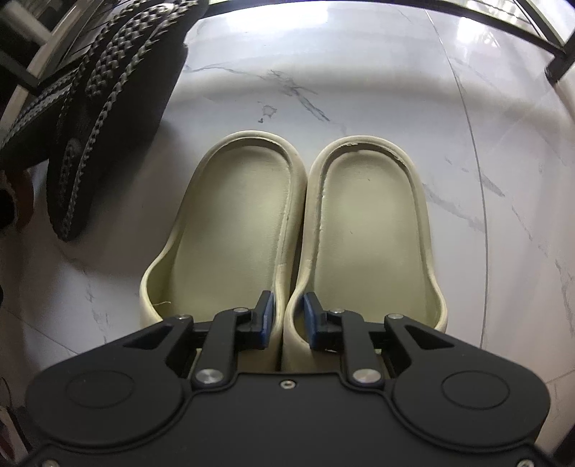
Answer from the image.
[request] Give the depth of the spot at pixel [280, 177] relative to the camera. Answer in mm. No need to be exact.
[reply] Approximately 165 mm.
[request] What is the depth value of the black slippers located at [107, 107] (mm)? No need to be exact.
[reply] Approximately 143 mm.
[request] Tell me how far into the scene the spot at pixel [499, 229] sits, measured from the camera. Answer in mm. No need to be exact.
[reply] Approximately 163 mm.
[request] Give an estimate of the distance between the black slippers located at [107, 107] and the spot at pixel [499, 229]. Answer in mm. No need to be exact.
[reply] Approximately 309 mm.
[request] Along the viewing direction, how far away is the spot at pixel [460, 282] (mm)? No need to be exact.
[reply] Approximately 163 mm.
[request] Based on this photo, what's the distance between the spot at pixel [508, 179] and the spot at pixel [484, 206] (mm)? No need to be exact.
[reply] Approximately 42 mm.
